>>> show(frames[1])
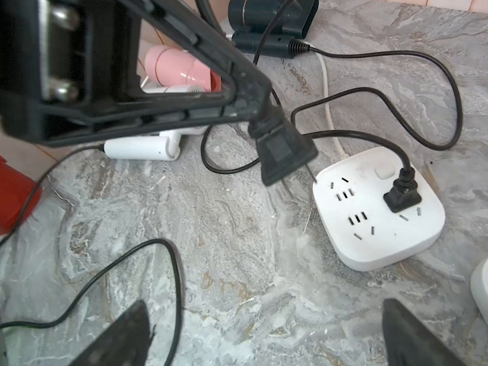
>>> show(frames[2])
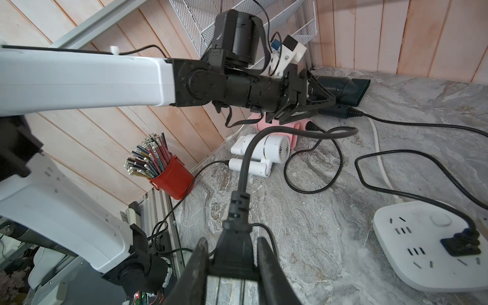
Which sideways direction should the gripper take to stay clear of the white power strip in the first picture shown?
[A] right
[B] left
B
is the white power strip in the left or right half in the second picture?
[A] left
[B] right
B
